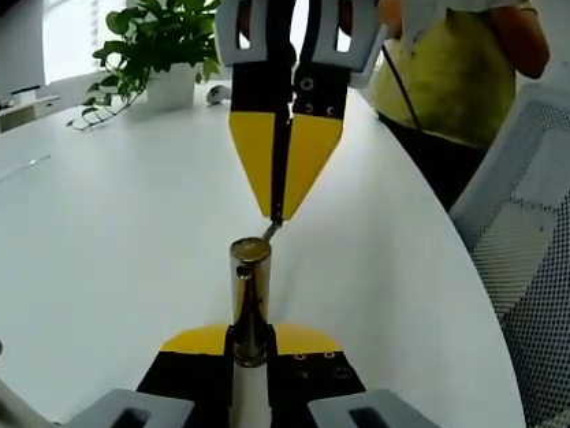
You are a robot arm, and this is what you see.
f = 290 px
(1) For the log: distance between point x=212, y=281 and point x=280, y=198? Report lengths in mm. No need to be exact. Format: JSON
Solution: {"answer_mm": 72}
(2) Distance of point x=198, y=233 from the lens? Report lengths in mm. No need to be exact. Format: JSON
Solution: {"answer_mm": 208}
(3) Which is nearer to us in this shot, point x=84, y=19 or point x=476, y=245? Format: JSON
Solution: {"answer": "point x=476, y=245"}
